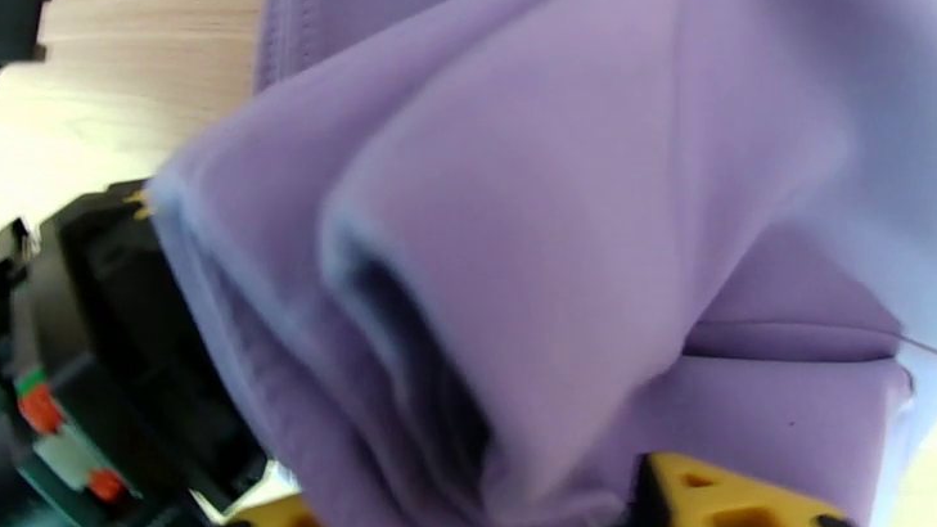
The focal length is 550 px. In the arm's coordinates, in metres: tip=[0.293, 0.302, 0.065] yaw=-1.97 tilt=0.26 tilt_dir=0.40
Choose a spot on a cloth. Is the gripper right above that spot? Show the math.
Cloth: at (744, 94)
Going straight down, the gripper lands at: (572, 332)
Error right in the picture: about 0.037 m
Error up in the picture: about 0.066 m
Picture right, in the arm's axes = (cos(yaw), sin(yaw)) = (cos(-1.97), sin(-1.97)) = (-0.389, -0.921)
Picture up, in the arm's axes = (-sin(yaw), cos(yaw)) = (0.921, -0.389)
Move = error right * picture right + error up * picture up = 0.037 * (-0.389, -0.921) + 0.066 * (0.921, -0.389) = (0.046, -0.060) m
Goal = tip + move = (0.293, 0.302) + (0.046, -0.060) = (0.339, 0.242) m
Length of the move = sqrt(0.046^2 + (-0.060)^2) = 0.076 m
Lined up (within 0.02 m)? 0.076 >= 0.02, so no
